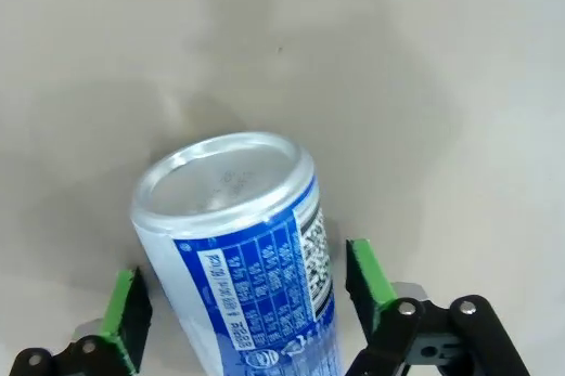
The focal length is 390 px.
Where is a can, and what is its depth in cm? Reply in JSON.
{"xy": [242, 250], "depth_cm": 9.4}
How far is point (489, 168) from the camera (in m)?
0.146
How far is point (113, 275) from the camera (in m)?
0.151
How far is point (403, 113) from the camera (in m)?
0.133
